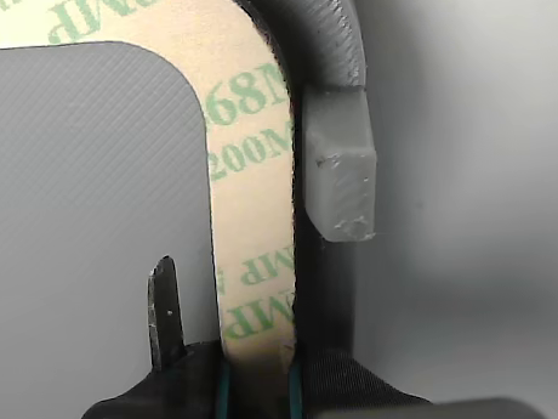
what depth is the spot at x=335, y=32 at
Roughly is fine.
12 cm.
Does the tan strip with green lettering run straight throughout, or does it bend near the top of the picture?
bends near the top
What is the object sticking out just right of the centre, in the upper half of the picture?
a grey plastic block
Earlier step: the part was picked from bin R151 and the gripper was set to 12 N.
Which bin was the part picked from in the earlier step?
bin R151
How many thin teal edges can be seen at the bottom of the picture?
There are two thin teal edges.
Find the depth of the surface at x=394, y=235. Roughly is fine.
19 cm.
